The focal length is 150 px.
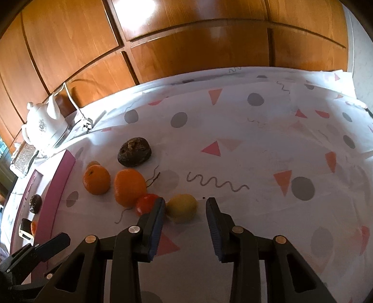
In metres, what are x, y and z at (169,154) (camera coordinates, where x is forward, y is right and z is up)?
(0.197, -0.023, -0.004)

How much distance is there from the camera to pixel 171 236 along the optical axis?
118 millimetres

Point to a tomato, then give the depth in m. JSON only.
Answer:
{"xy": [147, 203], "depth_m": 0.125}

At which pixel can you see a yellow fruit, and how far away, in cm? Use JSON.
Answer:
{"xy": [182, 208], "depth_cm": 11.8}

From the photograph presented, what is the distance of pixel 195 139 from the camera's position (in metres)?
0.20

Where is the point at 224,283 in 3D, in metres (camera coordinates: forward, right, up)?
(0.078, 0.031, -0.102)

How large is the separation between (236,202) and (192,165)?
0.226 ft

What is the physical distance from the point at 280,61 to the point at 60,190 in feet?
1.94

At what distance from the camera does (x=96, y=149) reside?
0.24 m

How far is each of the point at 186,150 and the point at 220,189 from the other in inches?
2.82

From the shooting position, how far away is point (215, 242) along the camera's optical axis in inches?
3.00

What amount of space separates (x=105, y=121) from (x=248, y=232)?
0.35m

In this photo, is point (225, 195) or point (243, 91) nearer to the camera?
point (225, 195)

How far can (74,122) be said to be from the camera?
1.335 ft

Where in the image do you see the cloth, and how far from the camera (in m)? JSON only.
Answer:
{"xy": [261, 143], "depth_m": 0.174}

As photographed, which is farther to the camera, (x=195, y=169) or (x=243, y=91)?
(x=243, y=91)

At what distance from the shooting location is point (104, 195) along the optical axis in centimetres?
16.6

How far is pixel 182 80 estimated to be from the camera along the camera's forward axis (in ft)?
1.16

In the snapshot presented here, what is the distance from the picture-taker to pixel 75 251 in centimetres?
4.6

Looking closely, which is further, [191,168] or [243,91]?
[243,91]
